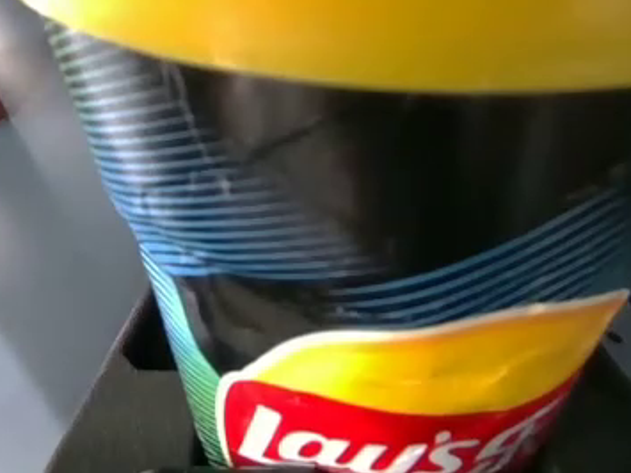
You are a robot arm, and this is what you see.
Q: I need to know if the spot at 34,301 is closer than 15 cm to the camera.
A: No.
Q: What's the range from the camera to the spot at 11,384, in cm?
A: 25.3 cm.
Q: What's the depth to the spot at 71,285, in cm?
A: 28.3 cm.
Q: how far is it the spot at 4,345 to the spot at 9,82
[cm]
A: 21.5 cm.
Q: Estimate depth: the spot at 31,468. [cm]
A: 23.0 cm.
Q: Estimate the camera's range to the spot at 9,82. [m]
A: 0.393 m.
